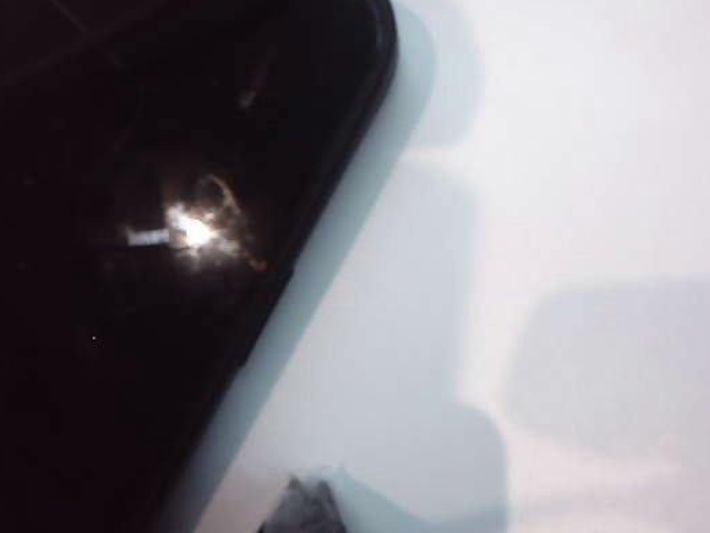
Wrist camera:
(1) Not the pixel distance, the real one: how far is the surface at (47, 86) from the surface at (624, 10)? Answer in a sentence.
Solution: Measured in 3D, the distance from the surface at (47, 86) to the surface at (624, 10) is 10.2 centimeters.
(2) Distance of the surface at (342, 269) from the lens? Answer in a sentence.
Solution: The estimated depth of the surface at (342, 269) from the camera is 11.0 centimeters.
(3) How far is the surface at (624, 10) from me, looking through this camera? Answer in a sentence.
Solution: From the lens, the surface at (624, 10) is about 10.5 centimeters away.
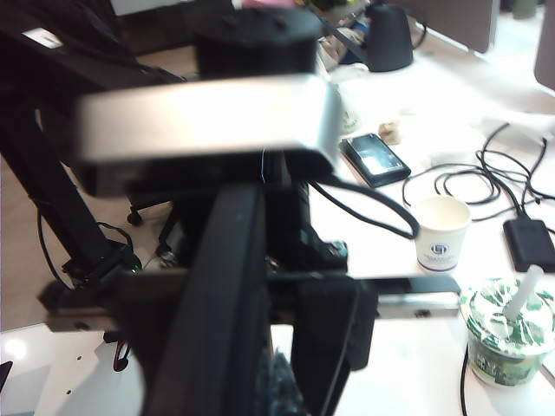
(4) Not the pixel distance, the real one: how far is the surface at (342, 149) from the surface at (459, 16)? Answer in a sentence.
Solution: Measured in 3D, the distance from the surface at (342, 149) to the surface at (459, 16) is 71.3 centimeters.
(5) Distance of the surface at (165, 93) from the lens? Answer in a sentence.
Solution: The estimated depth of the surface at (165, 93) from the camera is 10.7 centimeters.
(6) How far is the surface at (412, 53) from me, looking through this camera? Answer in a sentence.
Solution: From the lens, the surface at (412, 53) is about 123.6 centimeters away.
